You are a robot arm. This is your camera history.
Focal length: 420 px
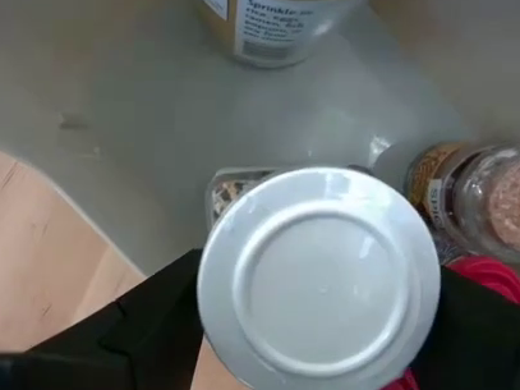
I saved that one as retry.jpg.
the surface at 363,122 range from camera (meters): 0.178
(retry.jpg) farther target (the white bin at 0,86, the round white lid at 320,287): white bin
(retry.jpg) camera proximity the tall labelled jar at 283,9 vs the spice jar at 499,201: tall labelled jar
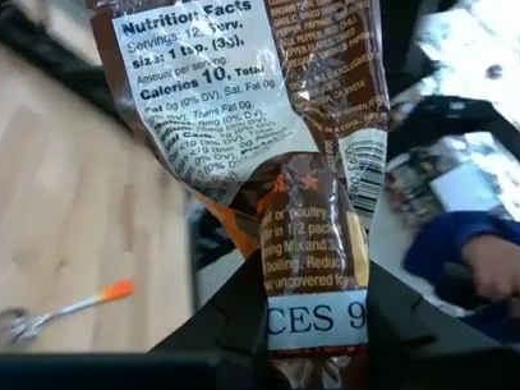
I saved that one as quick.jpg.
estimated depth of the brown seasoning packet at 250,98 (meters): 0.095
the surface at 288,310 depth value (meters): 0.077
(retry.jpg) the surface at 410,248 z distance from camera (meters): 0.071
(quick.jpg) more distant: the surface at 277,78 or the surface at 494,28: surface at 494,28
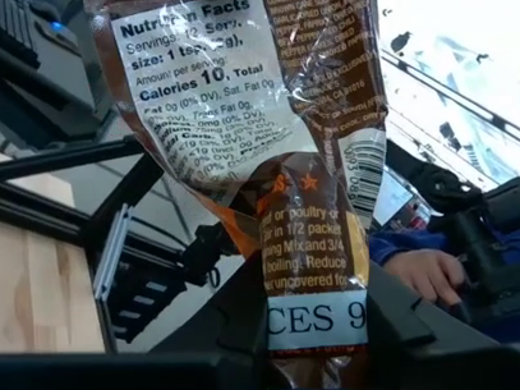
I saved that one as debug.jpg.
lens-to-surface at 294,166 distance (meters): 0.088
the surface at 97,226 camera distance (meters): 0.681
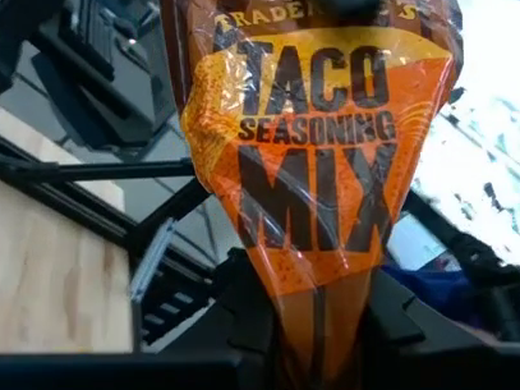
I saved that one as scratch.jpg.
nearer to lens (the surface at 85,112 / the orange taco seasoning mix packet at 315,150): orange taco seasoning mix packet at 315,150
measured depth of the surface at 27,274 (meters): 0.536
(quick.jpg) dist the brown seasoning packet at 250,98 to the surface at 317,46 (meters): 0.020
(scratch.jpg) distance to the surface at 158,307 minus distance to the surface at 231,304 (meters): 0.783
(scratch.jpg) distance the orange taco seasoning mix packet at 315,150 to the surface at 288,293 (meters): 0.028
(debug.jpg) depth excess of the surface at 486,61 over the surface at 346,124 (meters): 3.627
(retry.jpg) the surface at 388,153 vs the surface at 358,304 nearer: surface at 358,304
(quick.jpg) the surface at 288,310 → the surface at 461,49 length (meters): 4.867
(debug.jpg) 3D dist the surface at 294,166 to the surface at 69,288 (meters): 0.592
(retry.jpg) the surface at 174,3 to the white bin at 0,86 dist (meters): 0.079
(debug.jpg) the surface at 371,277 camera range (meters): 0.086
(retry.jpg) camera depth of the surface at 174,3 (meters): 0.167
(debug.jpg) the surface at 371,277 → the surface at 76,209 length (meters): 0.716
